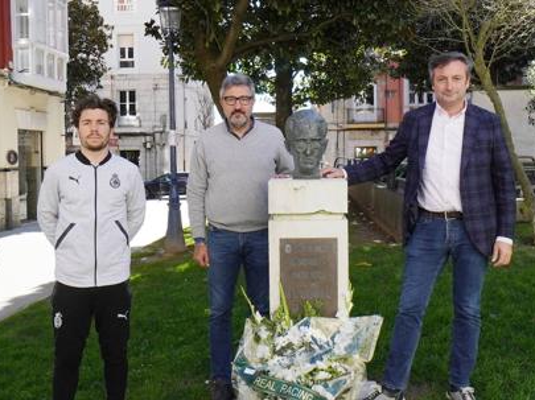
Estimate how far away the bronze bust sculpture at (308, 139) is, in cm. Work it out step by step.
Opposite edges: (306, 108), (306, 179)
True size: about 40.0 cm
Size in the image = 179 - 108 = 71 px
Focal length: about 770 px
Distance from the camera = focal length * true size / size in the image = 770 * 40.0 / 71 = 433.8 cm
